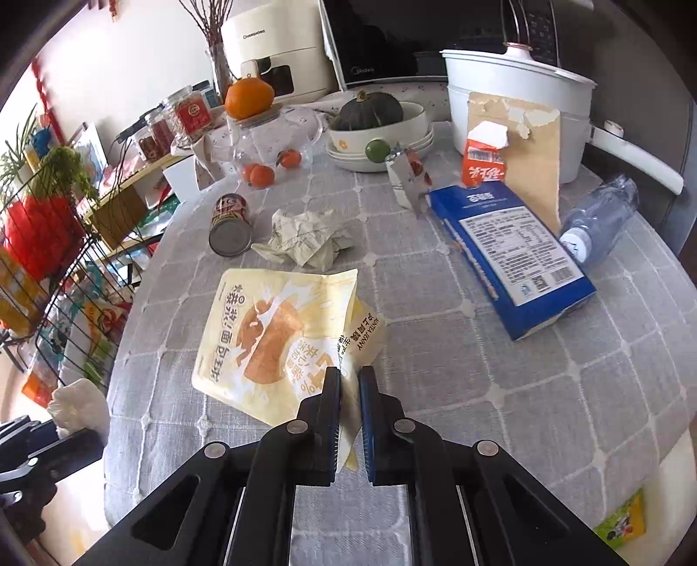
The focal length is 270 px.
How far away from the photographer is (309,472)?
0.06m

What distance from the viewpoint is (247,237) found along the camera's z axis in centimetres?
28.0

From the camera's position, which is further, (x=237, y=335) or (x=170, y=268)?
(x=170, y=268)

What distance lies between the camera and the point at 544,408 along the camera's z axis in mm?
135

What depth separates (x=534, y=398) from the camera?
0.14 metres

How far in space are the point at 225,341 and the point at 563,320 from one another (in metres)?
0.25

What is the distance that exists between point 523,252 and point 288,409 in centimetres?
20.2

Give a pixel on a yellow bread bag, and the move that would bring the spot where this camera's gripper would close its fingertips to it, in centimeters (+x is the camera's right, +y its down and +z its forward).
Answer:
(279,335), offset (-3.9, -2.1, 1.0)

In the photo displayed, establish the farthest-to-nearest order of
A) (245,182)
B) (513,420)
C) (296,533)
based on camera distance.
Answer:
1. (245,182)
2. (513,420)
3. (296,533)

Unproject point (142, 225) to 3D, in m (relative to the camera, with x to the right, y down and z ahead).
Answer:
(-0.699, -0.272, 0.672)

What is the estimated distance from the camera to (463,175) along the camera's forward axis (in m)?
0.28

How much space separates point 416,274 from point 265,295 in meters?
0.13

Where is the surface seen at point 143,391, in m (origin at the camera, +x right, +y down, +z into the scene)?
(-0.196, 0.081, 0.189)

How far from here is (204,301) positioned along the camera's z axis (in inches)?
9.84

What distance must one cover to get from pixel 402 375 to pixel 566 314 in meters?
0.15

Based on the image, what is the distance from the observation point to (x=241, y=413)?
0.558 feet

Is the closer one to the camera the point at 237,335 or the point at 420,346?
the point at 237,335

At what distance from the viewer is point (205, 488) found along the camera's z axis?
47mm
